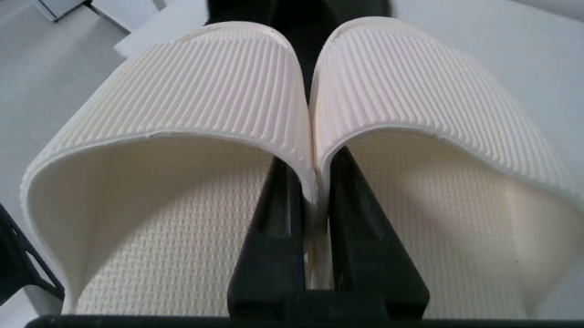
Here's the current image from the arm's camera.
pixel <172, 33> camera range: 16.6 inches.
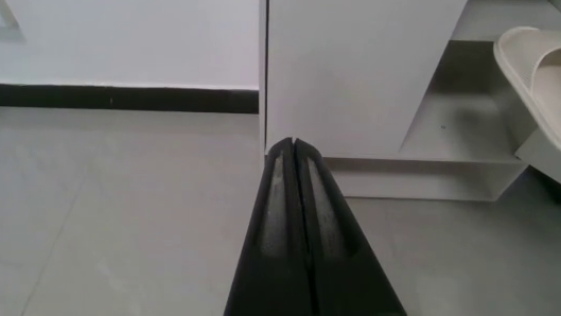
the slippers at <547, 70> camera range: 14.8 inches.
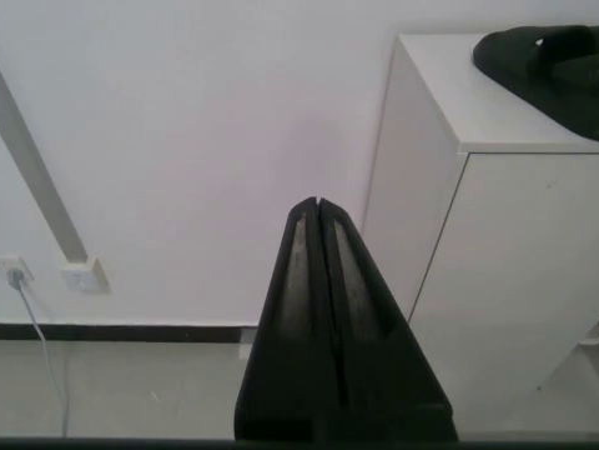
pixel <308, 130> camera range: 23.9 inches.
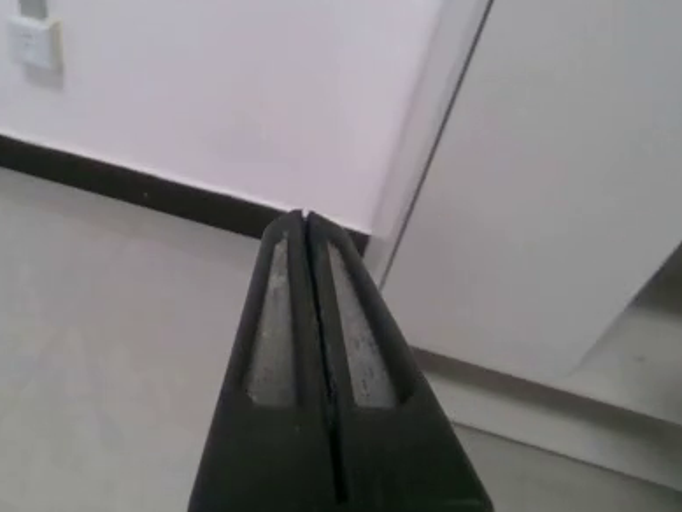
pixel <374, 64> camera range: 28.6 inches.
